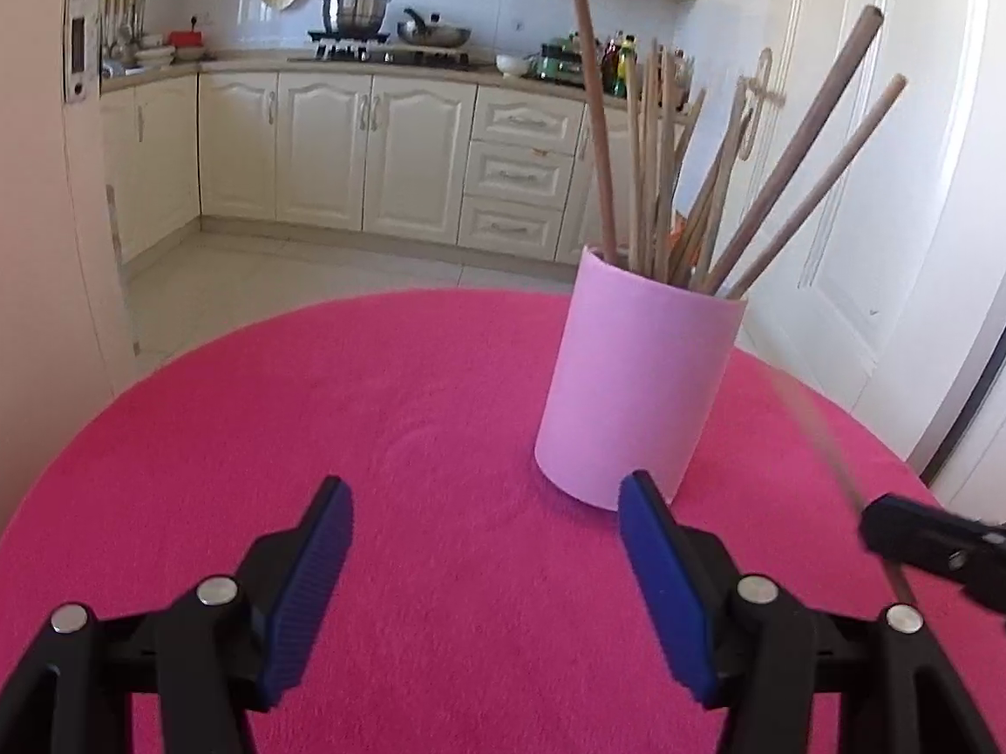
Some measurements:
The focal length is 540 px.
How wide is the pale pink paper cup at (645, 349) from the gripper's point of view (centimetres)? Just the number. 7.3
